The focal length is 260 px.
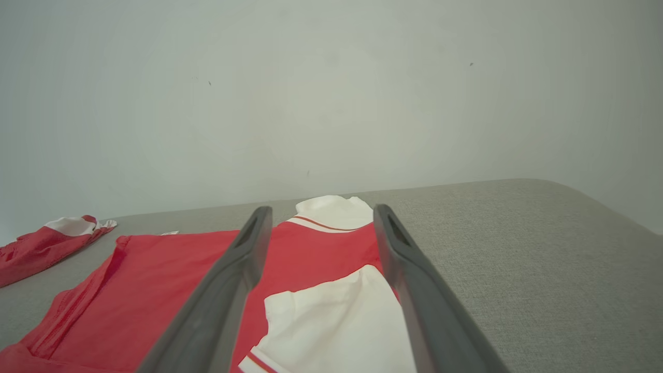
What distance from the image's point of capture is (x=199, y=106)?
0.609 meters

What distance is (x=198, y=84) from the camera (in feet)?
1.931

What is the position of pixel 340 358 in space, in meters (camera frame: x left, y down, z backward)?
(-0.006, 0.116, -0.189)

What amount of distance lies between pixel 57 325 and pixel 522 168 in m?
0.848

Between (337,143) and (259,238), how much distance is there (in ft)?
1.776

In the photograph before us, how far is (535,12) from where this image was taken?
1.540ft

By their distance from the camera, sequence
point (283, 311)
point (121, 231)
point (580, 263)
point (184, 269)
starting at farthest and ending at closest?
point (121, 231) > point (184, 269) > point (580, 263) > point (283, 311)

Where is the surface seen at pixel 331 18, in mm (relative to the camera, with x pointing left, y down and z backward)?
(0, -379, -510)

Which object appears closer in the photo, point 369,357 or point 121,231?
point 369,357

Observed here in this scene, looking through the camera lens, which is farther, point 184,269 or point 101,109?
point 101,109

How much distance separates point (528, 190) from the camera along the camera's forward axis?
410 millimetres

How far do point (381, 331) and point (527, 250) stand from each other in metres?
0.202

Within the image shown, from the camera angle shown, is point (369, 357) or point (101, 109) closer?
point (369, 357)

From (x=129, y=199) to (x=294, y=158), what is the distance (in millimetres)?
525

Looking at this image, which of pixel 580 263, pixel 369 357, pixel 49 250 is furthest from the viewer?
pixel 49 250

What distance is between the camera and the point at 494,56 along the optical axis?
1.664 feet

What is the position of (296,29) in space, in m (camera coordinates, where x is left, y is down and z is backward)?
(0.075, -0.366, -0.525)

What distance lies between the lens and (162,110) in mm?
622

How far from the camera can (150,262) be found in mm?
350

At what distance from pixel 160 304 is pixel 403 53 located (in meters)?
0.597

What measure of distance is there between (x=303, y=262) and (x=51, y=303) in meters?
0.335

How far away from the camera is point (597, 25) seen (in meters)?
0.463

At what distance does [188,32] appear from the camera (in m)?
0.547
